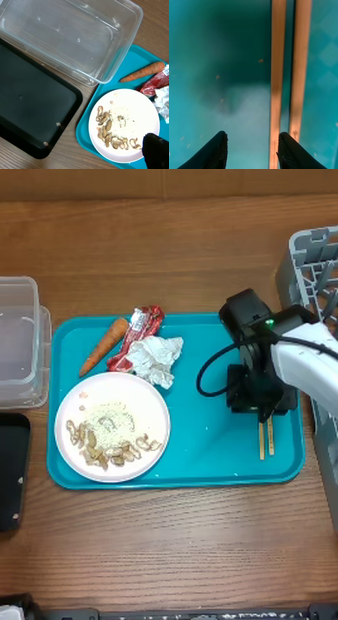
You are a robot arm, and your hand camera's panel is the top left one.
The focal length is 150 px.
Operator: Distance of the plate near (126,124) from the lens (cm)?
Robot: 39.4
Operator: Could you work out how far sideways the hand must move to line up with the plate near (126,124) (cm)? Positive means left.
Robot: -14.4
